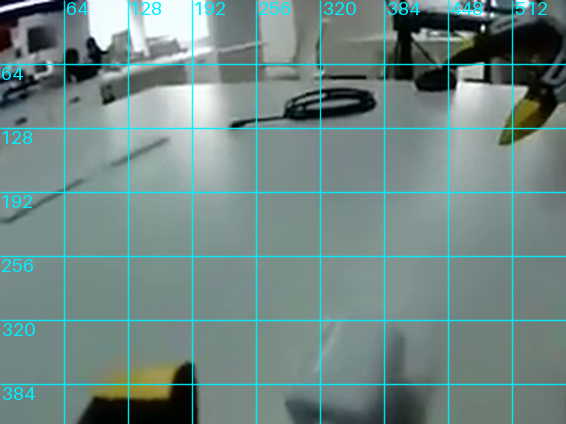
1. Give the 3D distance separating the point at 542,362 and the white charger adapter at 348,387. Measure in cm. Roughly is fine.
approx. 10 cm
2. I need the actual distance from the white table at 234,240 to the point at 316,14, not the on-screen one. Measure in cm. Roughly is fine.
approx. 537 cm
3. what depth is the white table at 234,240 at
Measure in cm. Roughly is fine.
approx. 30 cm
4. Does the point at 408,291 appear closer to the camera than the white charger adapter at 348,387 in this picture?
no
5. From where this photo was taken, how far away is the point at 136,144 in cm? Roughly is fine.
approx. 61 cm
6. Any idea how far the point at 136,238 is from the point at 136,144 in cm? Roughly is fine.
approx. 33 cm
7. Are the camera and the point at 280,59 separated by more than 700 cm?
no
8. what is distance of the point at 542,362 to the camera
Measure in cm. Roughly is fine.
approx. 15 cm
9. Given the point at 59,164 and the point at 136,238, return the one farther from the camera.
the point at 59,164
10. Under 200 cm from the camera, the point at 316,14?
no
